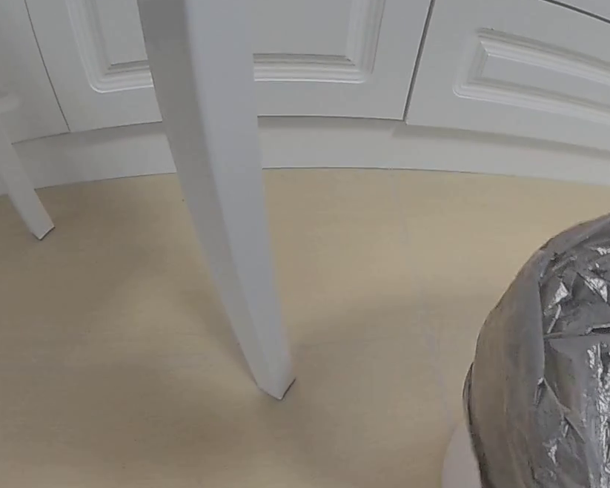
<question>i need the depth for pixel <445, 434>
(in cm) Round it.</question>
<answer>30 cm</answer>
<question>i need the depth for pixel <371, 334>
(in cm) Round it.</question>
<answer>37 cm</answer>
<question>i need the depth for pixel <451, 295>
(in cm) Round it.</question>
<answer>40 cm</answer>
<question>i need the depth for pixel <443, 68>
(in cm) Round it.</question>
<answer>41 cm</answer>
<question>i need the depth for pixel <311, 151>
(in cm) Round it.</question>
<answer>51 cm</answer>
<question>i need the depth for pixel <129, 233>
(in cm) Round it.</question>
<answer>47 cm</answer>
